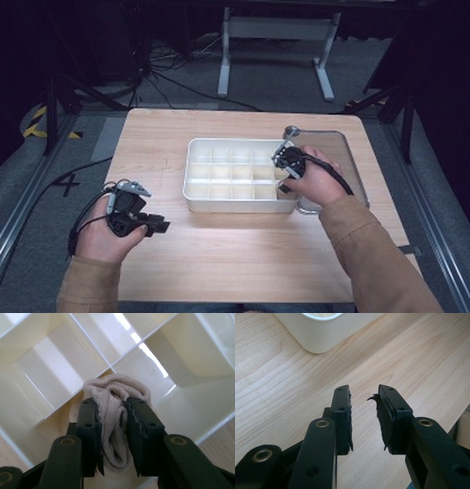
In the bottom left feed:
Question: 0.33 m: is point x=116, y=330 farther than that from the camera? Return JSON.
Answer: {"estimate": false}

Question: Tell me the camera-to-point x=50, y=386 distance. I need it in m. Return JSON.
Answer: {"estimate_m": 0.157}

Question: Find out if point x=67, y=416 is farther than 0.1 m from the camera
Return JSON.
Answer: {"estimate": true}

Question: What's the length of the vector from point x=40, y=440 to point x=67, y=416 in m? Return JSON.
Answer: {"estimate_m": 0.052}

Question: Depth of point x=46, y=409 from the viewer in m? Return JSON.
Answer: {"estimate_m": 0.159}

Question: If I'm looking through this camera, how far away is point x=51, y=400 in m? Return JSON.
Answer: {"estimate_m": 0.158}

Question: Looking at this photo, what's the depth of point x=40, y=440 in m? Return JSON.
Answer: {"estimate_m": 0.109}

